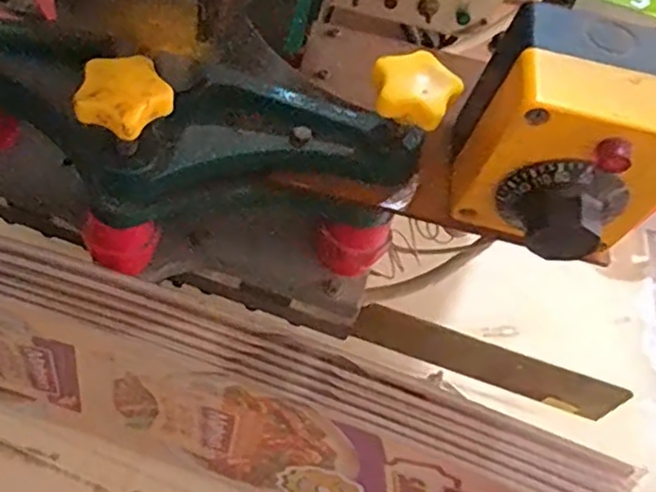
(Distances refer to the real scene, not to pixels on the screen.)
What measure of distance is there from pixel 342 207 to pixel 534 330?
0.810 ft

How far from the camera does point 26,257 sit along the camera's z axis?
316 mm

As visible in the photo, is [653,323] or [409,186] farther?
[653,323]

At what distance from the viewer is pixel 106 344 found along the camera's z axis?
1.044ft

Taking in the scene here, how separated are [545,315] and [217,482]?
0.273 meters

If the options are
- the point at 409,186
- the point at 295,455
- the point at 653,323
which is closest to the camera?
the point at 409,186

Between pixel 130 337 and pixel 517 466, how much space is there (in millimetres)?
192

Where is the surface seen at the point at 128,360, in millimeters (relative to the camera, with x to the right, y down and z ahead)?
(-106, 60, 321)

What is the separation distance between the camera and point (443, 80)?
0.899 ft

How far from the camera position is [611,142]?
0.253 metres

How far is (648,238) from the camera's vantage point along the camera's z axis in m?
0.578

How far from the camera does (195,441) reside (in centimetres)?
36.4

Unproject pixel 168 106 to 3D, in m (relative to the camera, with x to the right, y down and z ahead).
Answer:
(-0.063, -0.055, 0.239)

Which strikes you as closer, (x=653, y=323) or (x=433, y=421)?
(x=433, y=421)

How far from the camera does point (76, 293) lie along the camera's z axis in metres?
0.316

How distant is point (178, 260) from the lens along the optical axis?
34.0cm

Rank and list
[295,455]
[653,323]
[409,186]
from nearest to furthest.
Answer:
[409,186] → [295,455] → [653,323]

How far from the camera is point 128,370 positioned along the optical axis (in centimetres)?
32.8

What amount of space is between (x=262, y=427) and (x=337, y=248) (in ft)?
0.334

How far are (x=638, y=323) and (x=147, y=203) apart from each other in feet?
1.303

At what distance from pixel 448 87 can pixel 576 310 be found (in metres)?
0.301

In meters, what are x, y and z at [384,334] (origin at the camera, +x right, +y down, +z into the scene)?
(0.032, 0.056, 0.417)
